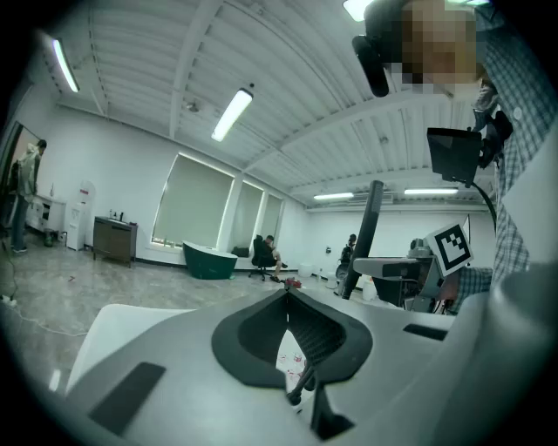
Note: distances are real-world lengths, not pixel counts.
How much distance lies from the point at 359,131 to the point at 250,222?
3594 mm

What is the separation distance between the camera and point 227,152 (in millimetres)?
3022

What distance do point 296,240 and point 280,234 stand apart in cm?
85.0

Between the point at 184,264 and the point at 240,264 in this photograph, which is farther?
the point at 240,264

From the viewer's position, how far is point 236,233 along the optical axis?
3.737 meters

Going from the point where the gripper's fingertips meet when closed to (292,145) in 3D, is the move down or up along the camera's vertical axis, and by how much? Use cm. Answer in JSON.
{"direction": "up", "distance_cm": 149.2}

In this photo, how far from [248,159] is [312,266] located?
4184mm

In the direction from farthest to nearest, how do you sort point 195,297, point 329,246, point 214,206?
point 329,246
point 214,206
point 195,297

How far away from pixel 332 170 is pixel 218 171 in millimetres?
3094

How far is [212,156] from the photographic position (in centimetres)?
290.0

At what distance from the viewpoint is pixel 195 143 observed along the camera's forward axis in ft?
8.421

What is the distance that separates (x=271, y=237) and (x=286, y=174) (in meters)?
1.919

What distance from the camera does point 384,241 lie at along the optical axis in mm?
3395

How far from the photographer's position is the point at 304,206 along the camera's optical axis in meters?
5.385

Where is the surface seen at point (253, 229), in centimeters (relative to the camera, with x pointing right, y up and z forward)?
(-96.0, -22.4, 410.0)

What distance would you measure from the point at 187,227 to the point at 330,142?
12.491ft

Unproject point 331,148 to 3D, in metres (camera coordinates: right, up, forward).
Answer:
(0.977, 1.503, 2.363)

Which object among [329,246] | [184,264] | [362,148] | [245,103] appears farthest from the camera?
[329,246]

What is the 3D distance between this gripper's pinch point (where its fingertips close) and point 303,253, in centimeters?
543.3

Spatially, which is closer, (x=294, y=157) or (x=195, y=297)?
(x=195, y=297)

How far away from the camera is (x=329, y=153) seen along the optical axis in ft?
8.317

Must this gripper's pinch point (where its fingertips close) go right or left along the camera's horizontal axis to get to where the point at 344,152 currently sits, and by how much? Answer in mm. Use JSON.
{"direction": "right", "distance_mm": 1261}

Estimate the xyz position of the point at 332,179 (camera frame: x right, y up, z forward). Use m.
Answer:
(1.381, 1.227, 3.460)

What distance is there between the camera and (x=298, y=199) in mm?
4924

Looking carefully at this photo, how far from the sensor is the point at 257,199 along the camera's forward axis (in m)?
4.172

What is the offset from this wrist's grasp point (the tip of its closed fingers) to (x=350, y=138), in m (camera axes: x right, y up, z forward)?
(1.204, 1.582, 1.893)

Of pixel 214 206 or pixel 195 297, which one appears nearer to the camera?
pixel 195 297
